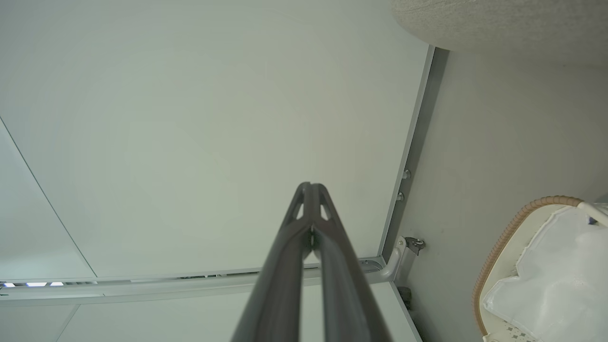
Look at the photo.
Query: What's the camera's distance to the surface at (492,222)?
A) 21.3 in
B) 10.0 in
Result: A)
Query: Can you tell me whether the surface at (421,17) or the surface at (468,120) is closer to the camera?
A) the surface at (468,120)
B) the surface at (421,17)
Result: B)
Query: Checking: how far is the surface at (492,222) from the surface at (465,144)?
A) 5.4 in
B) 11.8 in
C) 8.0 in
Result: C)
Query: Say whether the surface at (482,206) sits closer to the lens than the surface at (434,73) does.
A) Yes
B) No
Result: A)
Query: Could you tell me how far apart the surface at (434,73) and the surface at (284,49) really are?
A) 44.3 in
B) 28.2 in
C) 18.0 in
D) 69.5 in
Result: C)
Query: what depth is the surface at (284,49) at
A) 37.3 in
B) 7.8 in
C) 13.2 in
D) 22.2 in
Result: D)
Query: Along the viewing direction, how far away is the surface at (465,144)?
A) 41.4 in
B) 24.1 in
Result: B)
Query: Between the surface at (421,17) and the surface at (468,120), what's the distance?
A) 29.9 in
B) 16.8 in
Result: B)
